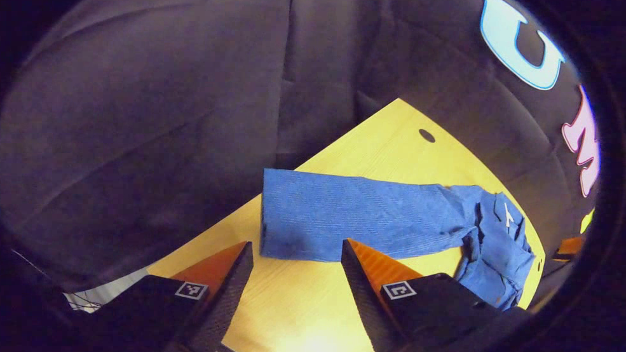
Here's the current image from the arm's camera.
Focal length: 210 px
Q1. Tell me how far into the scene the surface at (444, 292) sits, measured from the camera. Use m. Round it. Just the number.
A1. 0.06

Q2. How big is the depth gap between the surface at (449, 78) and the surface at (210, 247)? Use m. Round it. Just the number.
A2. 0.19

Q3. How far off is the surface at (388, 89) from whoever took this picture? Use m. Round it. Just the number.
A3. 0.53

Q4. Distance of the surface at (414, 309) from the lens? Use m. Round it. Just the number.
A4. 0.06

